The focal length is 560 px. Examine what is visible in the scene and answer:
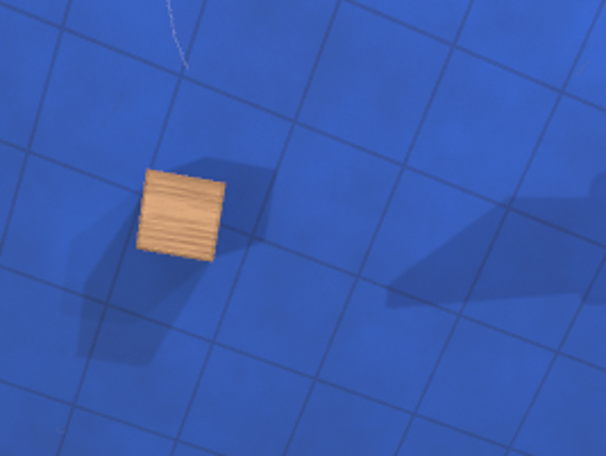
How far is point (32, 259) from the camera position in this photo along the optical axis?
0.740ft

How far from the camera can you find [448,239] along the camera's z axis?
0.25m

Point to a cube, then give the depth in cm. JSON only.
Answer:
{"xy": [180, 214], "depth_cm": 20.6}

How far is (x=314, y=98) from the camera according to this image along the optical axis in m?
0.24

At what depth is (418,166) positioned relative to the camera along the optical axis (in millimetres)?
248

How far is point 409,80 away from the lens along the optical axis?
0.811ft

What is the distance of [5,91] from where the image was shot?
8.85 inches
